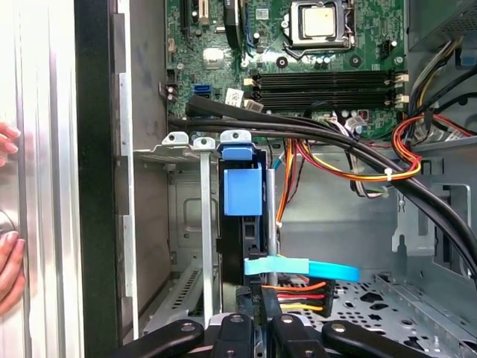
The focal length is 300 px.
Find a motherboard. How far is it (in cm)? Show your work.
Location: (285, 55)
Edge pixels: (168, 69), (405, 69)
Size in the image = 405 − 168 = 237 px
Real size ≈ 24.3 cm
Distance = focal length × real size ÷ size in the image = 300 × 24.3 ÷ 237 = 30.8 cm
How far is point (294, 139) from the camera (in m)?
0.243
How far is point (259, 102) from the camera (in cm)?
29.5
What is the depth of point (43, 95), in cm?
32.7
